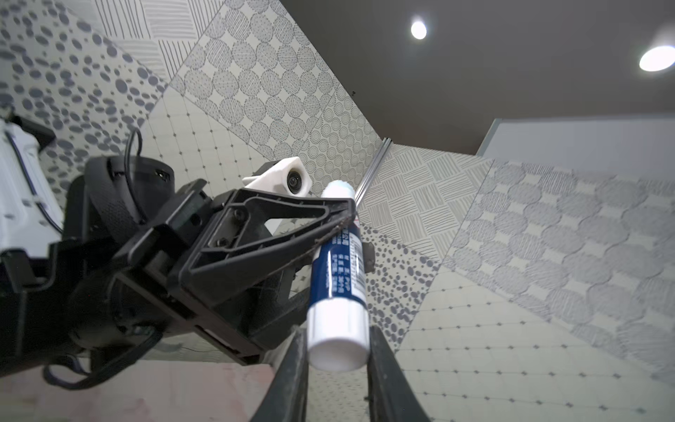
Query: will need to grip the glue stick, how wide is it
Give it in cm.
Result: 2.2
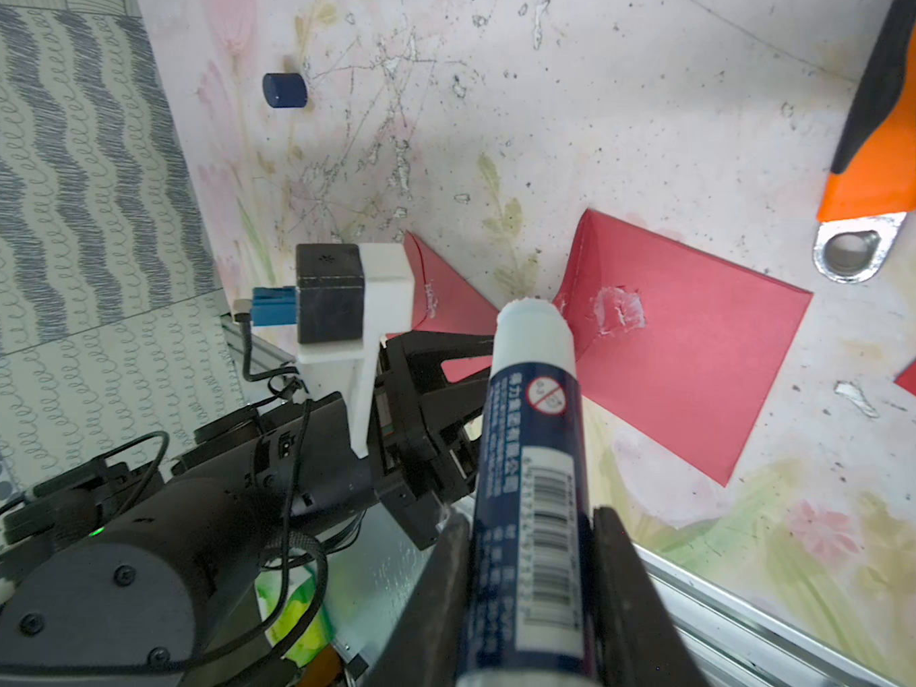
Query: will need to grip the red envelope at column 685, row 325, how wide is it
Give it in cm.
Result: 11.9
